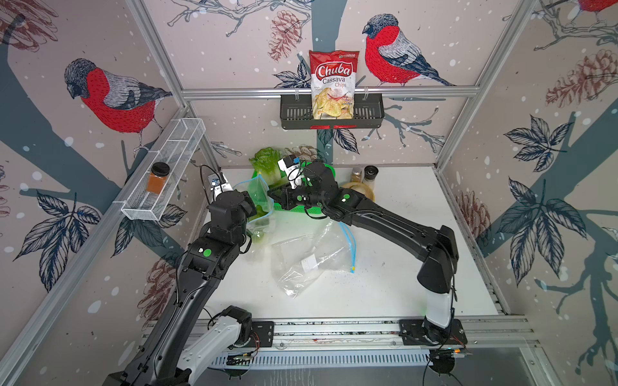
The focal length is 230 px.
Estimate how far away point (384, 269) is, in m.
0.891
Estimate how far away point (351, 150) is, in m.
1.237
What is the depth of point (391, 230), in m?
0.509
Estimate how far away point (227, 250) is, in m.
0.476
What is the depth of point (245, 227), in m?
0.546
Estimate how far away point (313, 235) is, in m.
0.976
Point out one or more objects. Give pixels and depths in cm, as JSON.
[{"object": "black cap pepper grinder", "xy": [371, 171], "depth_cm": 105.4}]
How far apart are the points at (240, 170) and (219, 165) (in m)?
0.126
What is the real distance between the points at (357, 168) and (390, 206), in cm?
23.1
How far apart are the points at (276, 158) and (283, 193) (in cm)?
47.9
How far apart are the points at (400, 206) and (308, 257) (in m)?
0.507
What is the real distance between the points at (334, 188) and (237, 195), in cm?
23.7
